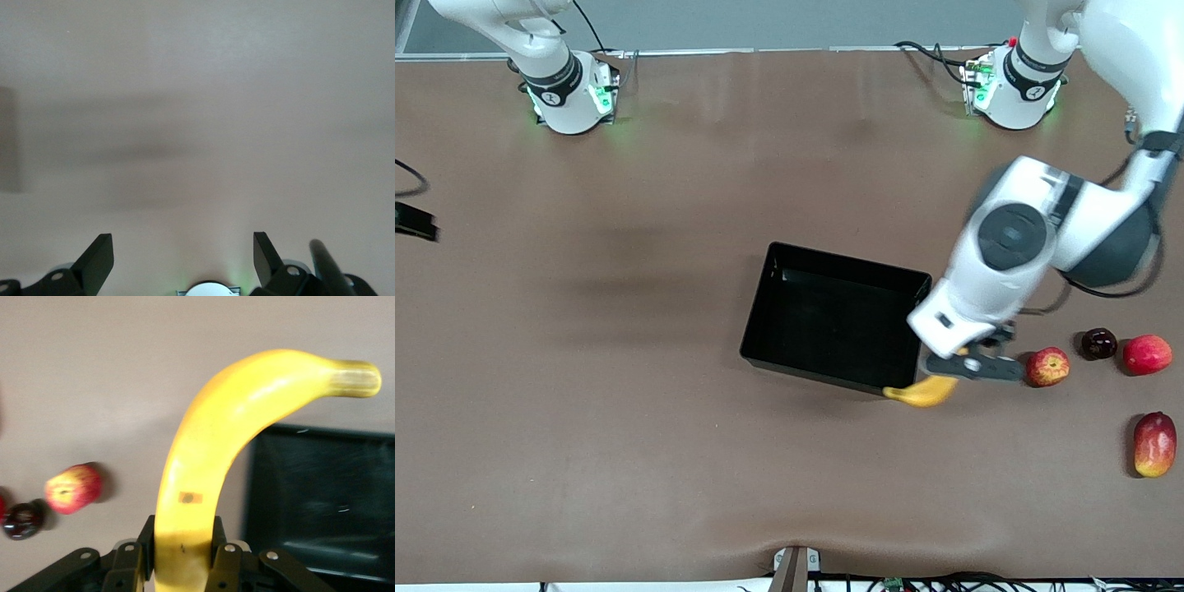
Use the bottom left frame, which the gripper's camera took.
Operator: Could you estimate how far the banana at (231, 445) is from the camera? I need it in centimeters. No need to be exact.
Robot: 12
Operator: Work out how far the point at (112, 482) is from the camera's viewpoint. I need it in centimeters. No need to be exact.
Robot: 40
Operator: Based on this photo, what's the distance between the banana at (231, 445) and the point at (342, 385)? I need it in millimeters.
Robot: 63
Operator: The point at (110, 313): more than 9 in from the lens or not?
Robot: Yes
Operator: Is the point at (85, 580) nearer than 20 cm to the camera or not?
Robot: Yes
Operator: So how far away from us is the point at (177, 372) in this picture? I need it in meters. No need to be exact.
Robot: 0.36
